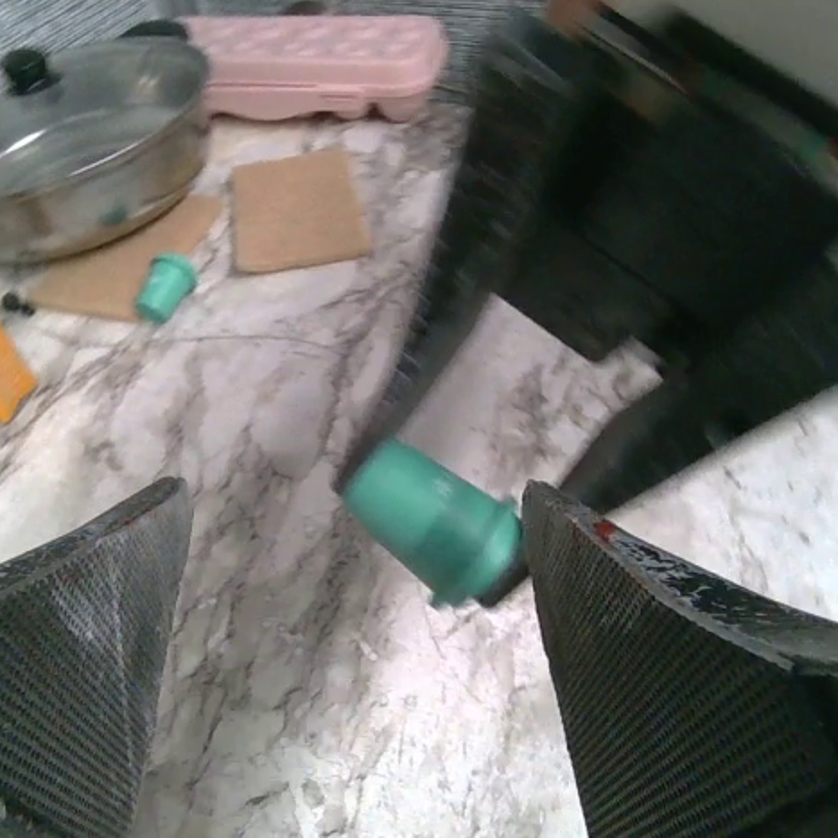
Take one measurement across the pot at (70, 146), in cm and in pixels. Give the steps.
Real size ≈ 15.6 cm
Edge pixels: (18, 51), (58, 255)
Size in the image = √((58 - 18)² + (255 - 51)²) = 208 px
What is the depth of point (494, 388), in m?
0.427
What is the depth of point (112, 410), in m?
0.451
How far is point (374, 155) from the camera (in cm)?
61.5
